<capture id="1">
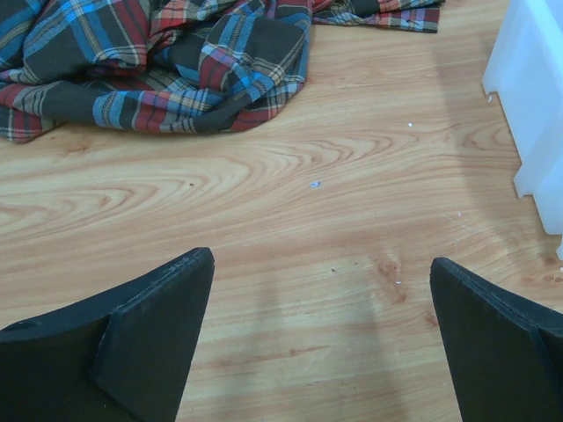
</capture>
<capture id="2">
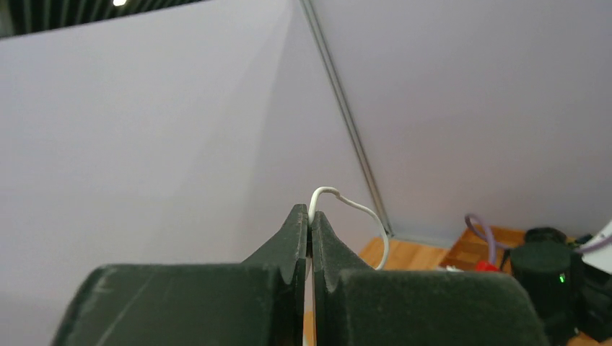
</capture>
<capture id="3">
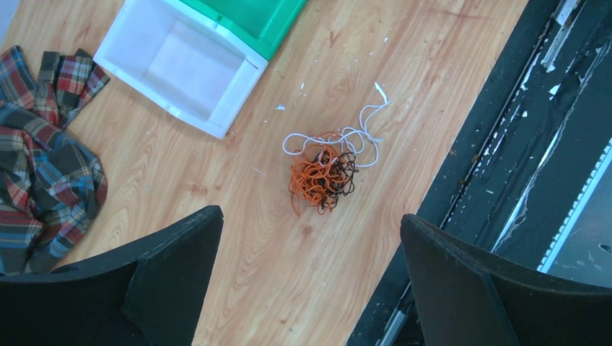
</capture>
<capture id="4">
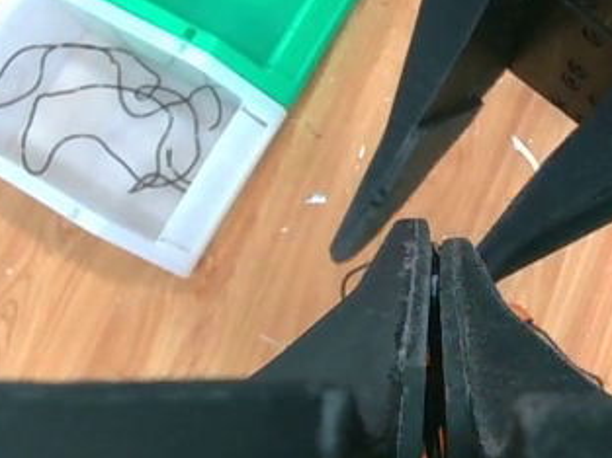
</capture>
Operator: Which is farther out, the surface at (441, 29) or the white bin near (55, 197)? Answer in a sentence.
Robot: The more distant is the white bin near (55, 197).
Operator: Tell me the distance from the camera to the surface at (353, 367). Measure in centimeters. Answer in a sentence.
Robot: It's about 8.8 cm away.
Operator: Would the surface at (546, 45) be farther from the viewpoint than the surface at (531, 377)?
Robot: yes
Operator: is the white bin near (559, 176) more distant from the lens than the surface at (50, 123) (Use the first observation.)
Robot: no
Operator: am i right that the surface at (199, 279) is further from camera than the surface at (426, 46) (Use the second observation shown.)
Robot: no
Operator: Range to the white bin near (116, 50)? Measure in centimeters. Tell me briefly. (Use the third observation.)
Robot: 39.8 cm, roughly.
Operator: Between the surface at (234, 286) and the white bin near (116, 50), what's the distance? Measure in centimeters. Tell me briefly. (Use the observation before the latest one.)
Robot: Best guess: 35.2 cm.
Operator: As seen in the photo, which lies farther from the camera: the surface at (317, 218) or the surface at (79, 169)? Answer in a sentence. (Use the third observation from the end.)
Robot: The surface at (79, 169) is further.
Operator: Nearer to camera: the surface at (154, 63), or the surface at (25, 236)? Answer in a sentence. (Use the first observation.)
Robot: The surface at (25, 236) is the nearer one.
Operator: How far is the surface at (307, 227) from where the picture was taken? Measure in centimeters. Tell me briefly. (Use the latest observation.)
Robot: Approximately 54.7 cm.
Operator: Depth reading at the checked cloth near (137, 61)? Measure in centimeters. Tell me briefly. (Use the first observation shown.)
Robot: Maybe 28.7 cm.
